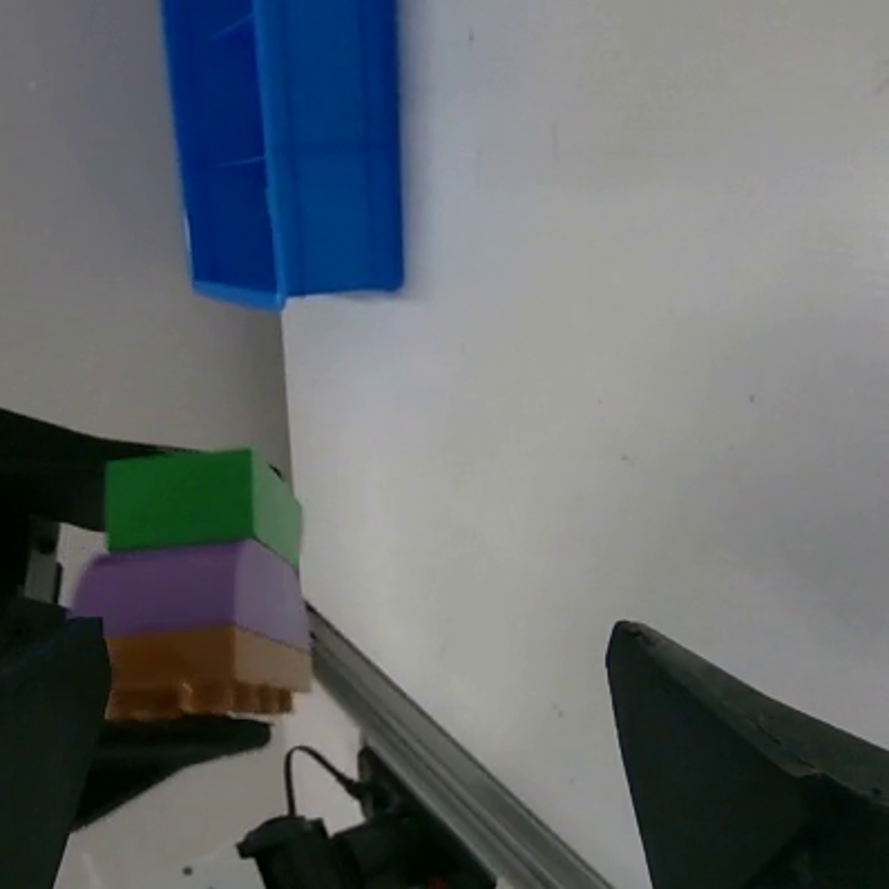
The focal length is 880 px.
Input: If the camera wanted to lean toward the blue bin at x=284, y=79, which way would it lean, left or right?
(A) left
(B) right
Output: A
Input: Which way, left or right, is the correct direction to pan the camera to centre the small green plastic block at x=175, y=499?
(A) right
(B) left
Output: B
